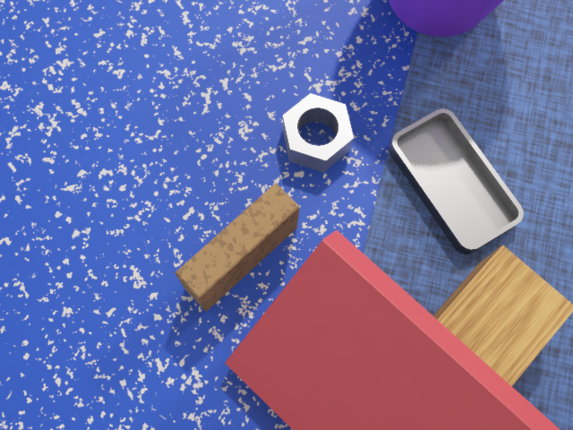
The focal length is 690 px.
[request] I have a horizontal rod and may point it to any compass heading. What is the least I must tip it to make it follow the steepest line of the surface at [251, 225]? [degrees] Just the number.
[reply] 0
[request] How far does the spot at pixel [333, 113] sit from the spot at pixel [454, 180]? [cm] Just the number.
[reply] 7.1
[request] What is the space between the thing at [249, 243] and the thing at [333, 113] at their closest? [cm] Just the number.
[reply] 2.6
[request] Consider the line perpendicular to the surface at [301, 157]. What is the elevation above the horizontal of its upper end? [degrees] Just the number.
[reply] 1
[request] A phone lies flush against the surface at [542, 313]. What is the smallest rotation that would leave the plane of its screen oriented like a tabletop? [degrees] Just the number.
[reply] 0
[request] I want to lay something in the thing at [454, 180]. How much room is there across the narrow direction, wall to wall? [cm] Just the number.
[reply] 3.2
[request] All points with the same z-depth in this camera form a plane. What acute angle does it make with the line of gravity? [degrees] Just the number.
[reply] 73
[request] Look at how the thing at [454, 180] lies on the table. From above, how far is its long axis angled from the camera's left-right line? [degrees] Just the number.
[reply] 59
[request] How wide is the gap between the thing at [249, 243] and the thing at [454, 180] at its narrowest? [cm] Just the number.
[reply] 6.2
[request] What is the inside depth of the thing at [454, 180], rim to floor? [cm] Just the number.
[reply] 0.8
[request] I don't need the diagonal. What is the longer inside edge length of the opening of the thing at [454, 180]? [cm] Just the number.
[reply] 6.6
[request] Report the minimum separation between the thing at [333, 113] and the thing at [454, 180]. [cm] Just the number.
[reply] 2.0
